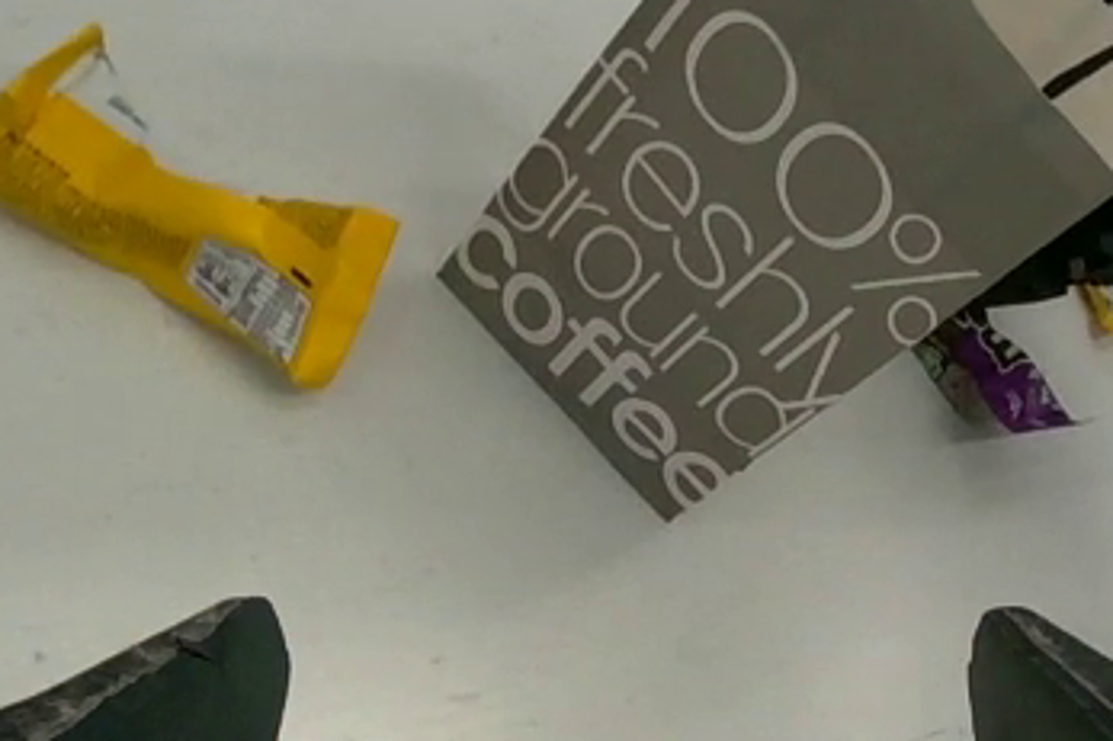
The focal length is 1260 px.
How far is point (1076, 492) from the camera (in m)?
0.62
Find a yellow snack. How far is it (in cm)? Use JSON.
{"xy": [161, 238], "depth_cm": 38.8}
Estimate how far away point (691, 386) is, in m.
0.43
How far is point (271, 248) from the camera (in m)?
0.39
